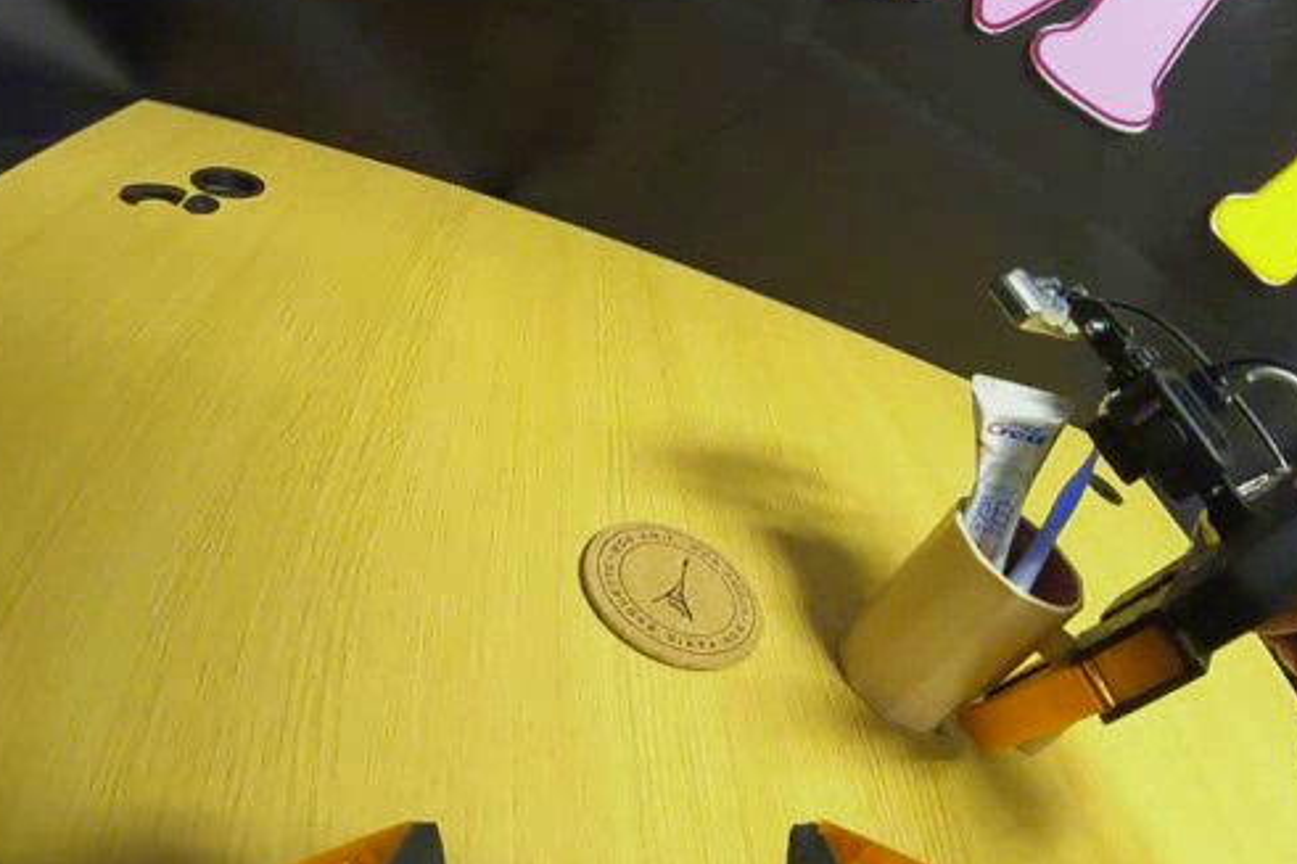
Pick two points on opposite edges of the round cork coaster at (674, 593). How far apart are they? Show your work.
True size: about 9.2 cm
Edge pixels: (582, 553), (757, 640)
Size in pixels = sqrt((757 - 582)^2 + (640 - 553)^2) = 195 px
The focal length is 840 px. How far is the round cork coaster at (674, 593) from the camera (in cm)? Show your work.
Depth = focal length * true size / size in pixels = 840 * 9.2 / 195 = 39.6 cm
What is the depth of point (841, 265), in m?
0.703
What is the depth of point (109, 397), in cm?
31.6
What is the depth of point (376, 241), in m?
0.523
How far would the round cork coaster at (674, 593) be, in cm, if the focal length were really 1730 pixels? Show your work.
Depth = focal length * true size / size in pixels = 1730 * 9.2 / 195 = 81.6 cm
